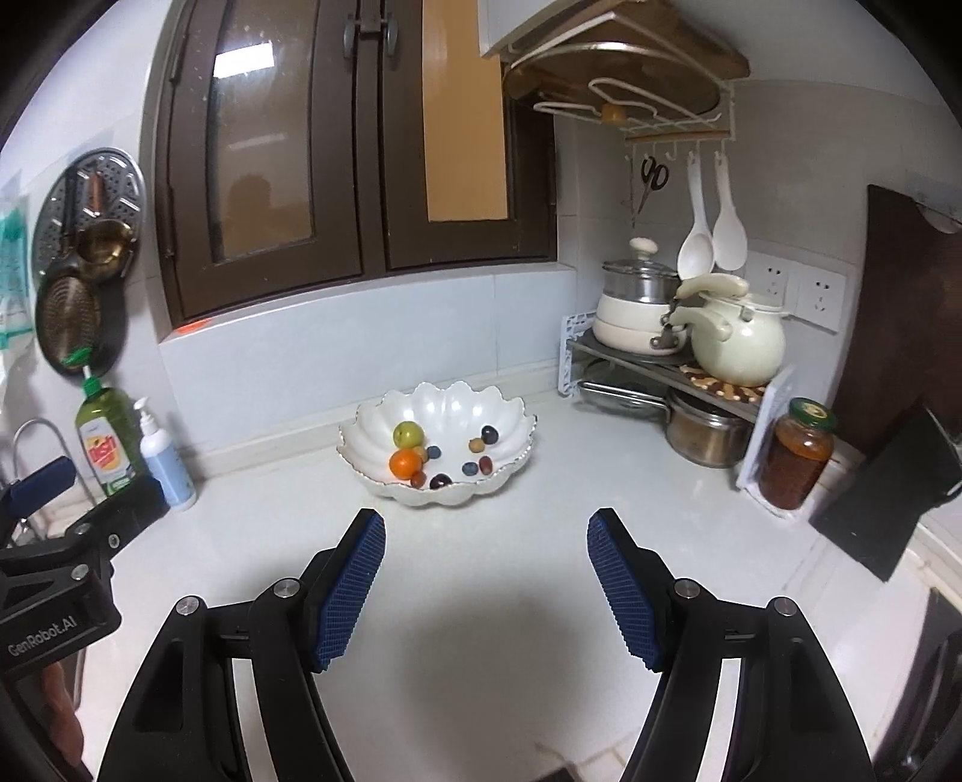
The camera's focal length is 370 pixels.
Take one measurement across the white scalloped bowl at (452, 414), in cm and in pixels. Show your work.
Actual size ≈ 27.2 cm
Edges: (338, 445), (532, 442)
Size in the image = √((532 - 338)² + (445 - 442)²) = 194 px
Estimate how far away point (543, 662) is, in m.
0.274
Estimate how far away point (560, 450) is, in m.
0.572
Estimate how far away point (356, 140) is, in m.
0.464
